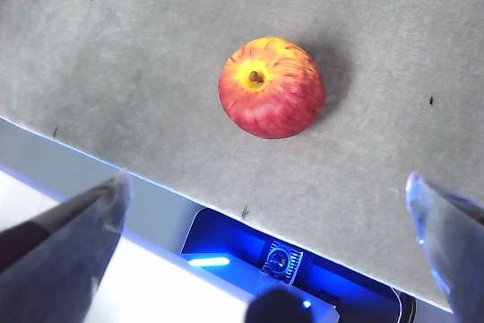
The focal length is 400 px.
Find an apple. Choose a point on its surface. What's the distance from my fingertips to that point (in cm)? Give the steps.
Where the fingertips would meet: pixel (272, 184), depth ≈ 13.4 cm
Apple: pixel (270, 87), depth ≈ 26.2 cm
Ahead = object depth - fingertip depth = 26.2 - 13.4 = 12.8 cm
Right of the fingertips ≈ -0.1 cm
Down from the fingertips ≈ -3.8 cm
Total distance = √(ahead² + right² + down²) = √(12.8² + (-0.1)² + (-3.8)²) = 13.4 cm
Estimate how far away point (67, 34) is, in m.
0.425
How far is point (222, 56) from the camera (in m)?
0.355
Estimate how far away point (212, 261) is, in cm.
8.0
